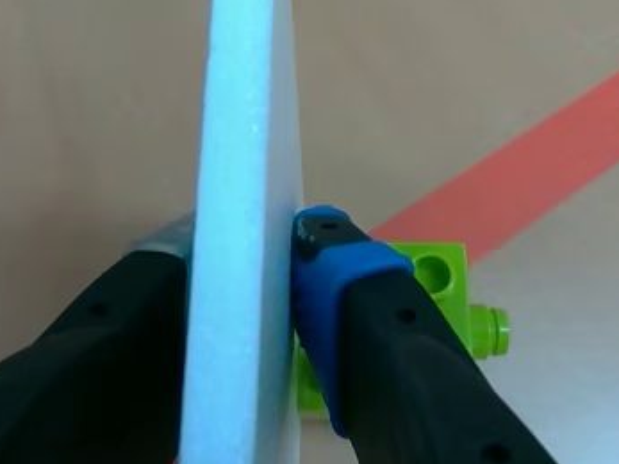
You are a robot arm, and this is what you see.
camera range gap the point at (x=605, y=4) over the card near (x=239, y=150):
12.2 centimeters
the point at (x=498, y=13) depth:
19.4 centimeters
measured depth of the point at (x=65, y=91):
17.8 centimeters
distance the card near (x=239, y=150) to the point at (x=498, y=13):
14.3 centimeters
